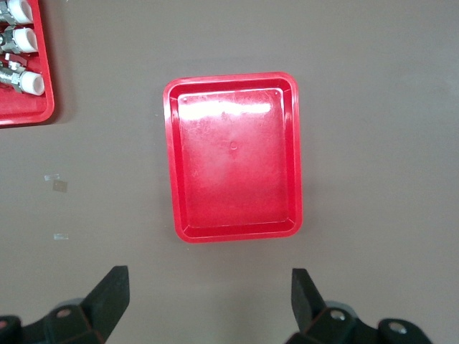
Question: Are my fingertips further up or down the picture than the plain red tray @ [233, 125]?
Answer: Down

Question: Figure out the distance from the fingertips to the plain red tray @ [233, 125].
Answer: Approximately 44.3 centimeters

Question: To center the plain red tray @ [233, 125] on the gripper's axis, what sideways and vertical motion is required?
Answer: Right: 1.9 centimeters and up: 11.1 centimeters

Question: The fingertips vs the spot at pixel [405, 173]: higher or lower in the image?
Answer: Lower

